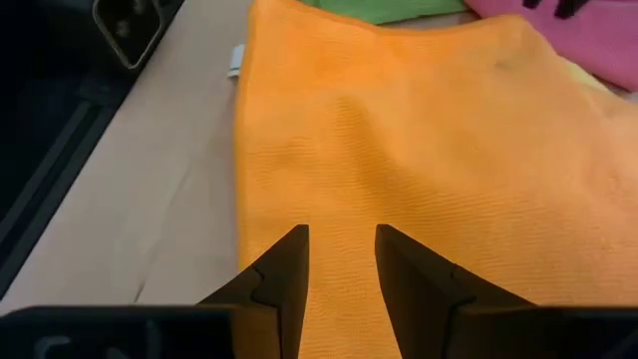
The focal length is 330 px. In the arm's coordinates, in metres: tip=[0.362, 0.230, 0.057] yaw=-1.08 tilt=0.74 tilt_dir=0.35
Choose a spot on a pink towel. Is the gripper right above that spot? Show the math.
Pink towel: at (592, 38)
Where the gripper would land: (324, 260)
Gap right in the picture ≈ 0.208 m
Gap up in the picture ≈ 0.170 m
Picture right, in the arm's axes = (cos(yaw), sin(yaw)) = (cos(-1.08), sin(-1.08)) = (0.471, -0.882)
Picture up, in the arm's axes = (-sin(yaw), cos(yaw)) = (0.882, 0.471)
Move = gap right × picture right + gap up × picture up = 0.208 × (0.471, -0.882) + 0.170 × (0.882, 0.471) = (0.248, -0.103) m
Target = tip + move = (0.362, 0.230) + (0.248, -0.103) = (0.610, 0.127) m
Length of the move = √(0.248² + (-0.103)²) = 0.269 m
Lined up (within 0.02 m)? 0.269 ≥ 0.02, so no
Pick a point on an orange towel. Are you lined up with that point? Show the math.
Orange towel: at (433, 133)
Where the gripper would land: (324, 260)
Gap right in the picture ≈ 0.062 m
Gap up in the picture ≈ 0.071 m
Picture right, in the arm's axes = (cos(yaw), sin(yaw)) = (cos(-1.08), sin(-1.08)) = (0.471, -0.882)
Picture up, in the arm's axes = (-sin(yaw), cos(yaw)) = (0.882, 0.471)
Move = gap right × picture right + gap up × picture up = 0.062 × (0.471, -0.882) + 0.071 × (0.882, 0.471) = (0.092, -0.021) m
Target = tip + move = (0.362, 0.230) + (0.092, -0.021) = (0.454, 0.209) m
Length of the move = √(0.092² + (-0.021)²) = 0.094 m
Lined up (within 0.02 m)? 0.094 ≥ 0.02, so no
